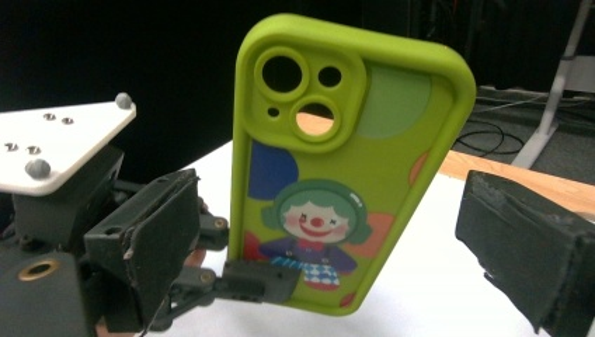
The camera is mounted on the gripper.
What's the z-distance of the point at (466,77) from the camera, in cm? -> About 9.2 centimeters from the camera.
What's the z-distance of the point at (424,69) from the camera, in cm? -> About 9.3 centimeters from the camera.
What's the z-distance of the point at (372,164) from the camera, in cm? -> About 11.5 centimeters from the camera.
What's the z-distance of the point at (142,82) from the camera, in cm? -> About 99.3 centimeters from the camera.
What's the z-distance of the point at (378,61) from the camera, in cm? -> About 9.4 centimeters from the camera.
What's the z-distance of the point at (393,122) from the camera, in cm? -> About 10.5 centimeters from the camera.
